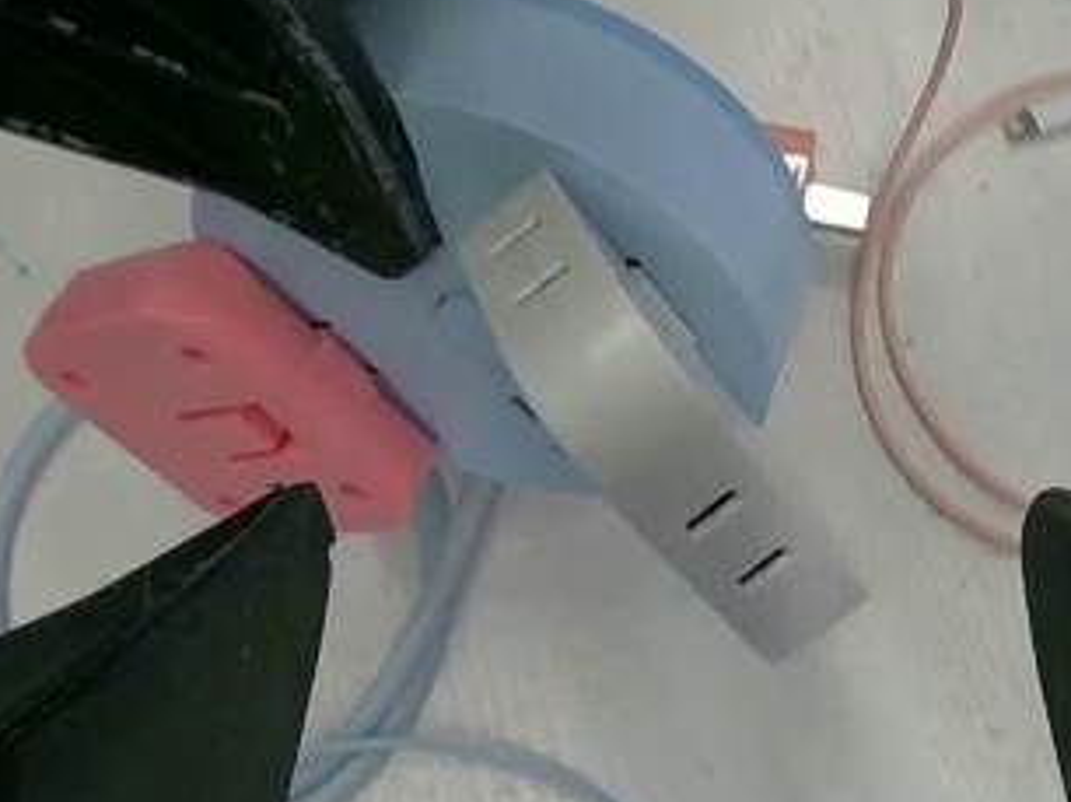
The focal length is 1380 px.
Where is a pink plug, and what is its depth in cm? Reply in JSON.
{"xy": [162, 344], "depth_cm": 22.1}
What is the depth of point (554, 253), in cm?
16.8
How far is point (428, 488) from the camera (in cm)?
33.9
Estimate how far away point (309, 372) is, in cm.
22.6
